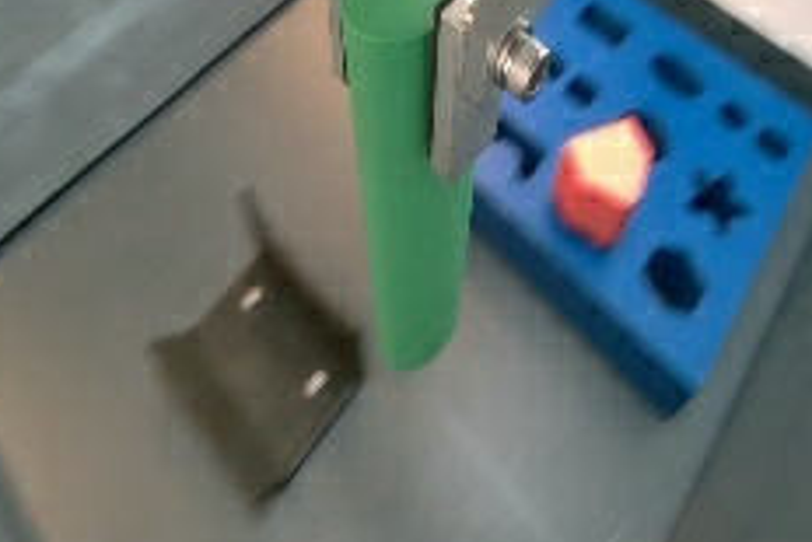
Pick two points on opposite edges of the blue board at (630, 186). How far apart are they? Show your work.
True size ≈ 23.0 cm
Edge pixels: (554, 301), (719, 53)
Size in the image = sqrt((719 - 554)^2 + (301 - 53)^2) = 298 px
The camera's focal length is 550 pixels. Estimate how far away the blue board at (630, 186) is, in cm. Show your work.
Distance = focal length * true size / size in the image = 550 * 23.0 / 298 = 42.4 cm
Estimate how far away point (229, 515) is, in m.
0.38
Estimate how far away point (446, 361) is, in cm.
42.0
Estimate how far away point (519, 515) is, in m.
0.37
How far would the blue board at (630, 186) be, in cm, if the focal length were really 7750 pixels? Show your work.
Distance = focal length * true size / size in the image = 7750 * 23.0 / 298 = 598.2 cm
